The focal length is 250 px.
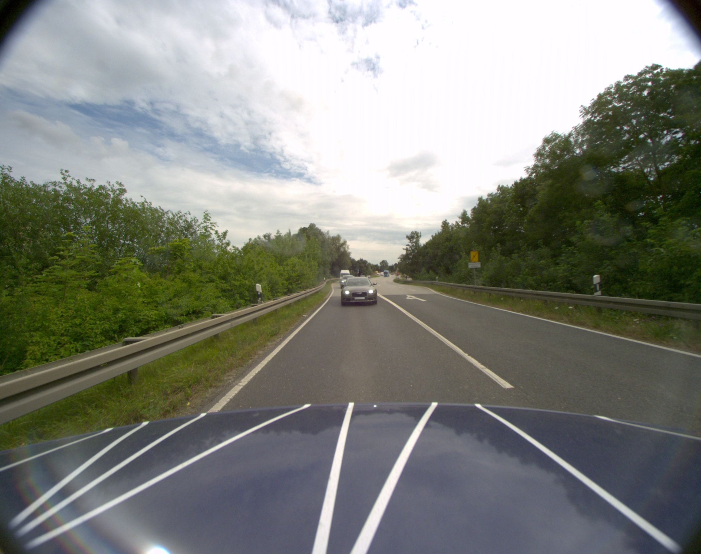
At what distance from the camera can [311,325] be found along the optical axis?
826 centimetres

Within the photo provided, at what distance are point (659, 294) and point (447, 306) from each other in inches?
257

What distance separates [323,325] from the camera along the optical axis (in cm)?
826

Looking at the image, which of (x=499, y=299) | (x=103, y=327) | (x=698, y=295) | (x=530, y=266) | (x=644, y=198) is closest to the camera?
(x=103, y=327)

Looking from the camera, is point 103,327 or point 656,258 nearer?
point 103,327

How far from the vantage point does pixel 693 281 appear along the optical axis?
19.8 ft

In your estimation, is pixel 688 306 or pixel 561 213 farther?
pixel 561 213

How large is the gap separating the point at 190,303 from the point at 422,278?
38.7m

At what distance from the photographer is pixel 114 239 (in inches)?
383

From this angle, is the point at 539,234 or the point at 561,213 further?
the point at 539,234

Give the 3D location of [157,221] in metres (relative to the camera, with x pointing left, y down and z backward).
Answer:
(9.30, -2.79, -11.76)

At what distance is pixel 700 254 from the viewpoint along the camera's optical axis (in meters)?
5.79

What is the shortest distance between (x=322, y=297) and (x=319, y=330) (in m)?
10.6

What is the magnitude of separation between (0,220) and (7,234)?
3.10ft

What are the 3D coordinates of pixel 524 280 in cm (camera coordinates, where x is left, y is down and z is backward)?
(-935, 5, -1336)

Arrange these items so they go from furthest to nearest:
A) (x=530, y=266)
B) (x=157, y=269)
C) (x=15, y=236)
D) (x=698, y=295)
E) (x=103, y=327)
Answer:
(x=530, y=266), (x=157, y=269), (x=15, y=236), (x=698, y=295), (x=103, y=327)

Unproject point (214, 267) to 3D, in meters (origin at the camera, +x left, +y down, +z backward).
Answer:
(5.27, -0.46, -9.46)

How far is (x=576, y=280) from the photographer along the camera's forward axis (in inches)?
400

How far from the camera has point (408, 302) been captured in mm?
14175

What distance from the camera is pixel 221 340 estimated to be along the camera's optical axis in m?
5.13

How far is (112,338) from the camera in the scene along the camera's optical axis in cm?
518

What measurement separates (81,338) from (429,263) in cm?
6308

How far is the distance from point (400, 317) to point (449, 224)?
47283 millimetres
